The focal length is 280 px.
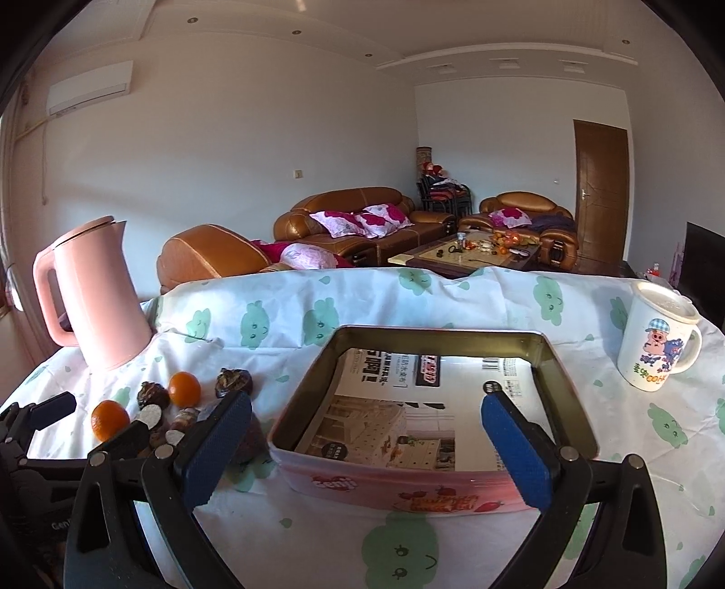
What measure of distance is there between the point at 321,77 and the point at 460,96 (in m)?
2.345

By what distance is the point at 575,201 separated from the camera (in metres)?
2.954

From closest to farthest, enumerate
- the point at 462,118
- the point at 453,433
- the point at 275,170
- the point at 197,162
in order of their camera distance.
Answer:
1. the point at 453,433
2. the point at 197,162
3. the point at 275,170
4. the point at 462,118

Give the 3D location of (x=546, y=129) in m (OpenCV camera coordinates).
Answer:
(2.644, -2.665, 2.760)

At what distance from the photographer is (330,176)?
9.678 ft

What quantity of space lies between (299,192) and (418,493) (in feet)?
9.880

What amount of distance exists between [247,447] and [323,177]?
317.9 cm

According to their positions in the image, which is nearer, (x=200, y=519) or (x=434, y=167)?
(x=200, y=519)

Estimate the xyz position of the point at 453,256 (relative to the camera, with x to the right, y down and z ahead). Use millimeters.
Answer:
(569, -360, 1725)

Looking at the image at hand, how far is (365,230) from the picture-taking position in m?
2.537

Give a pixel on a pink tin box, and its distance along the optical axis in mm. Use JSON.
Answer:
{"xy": [435, 490], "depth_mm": 121}

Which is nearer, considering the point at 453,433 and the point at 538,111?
the point at 453,433

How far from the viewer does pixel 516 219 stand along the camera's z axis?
2938mm

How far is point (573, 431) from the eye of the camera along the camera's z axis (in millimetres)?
140

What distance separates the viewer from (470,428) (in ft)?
0.630

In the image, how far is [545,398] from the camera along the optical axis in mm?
199

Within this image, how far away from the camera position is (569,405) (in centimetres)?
15.4

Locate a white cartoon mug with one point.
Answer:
(657,338)

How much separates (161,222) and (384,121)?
3243 mm
